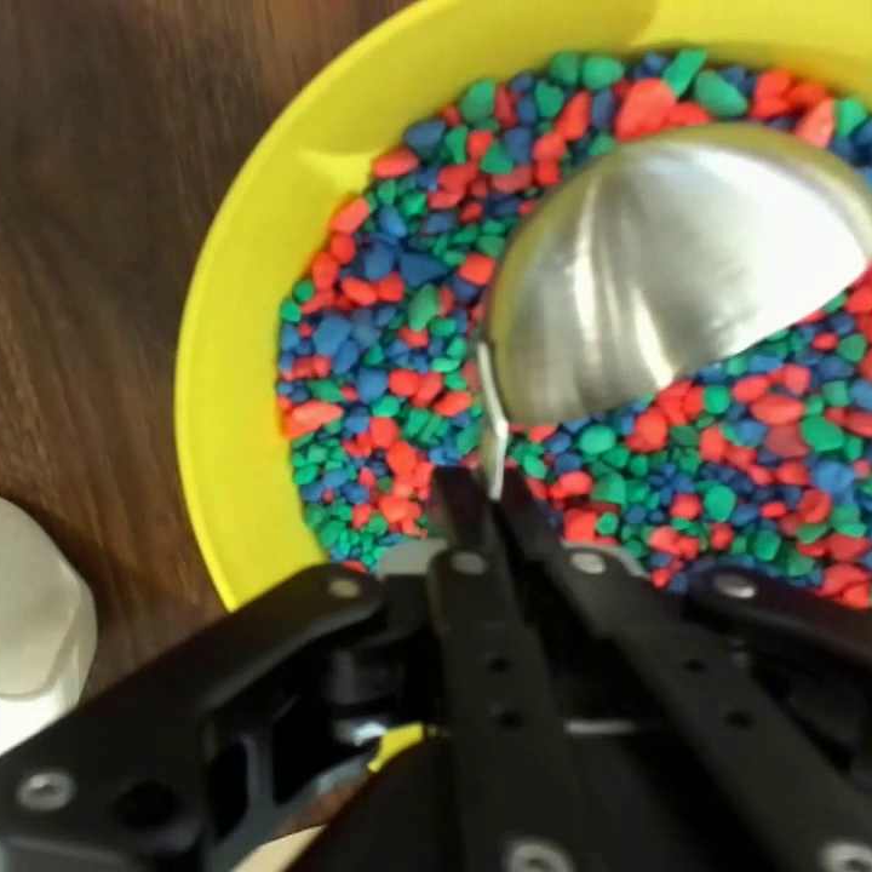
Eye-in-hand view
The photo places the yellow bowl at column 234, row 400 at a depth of 8 in.
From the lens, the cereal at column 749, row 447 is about 7 in away.
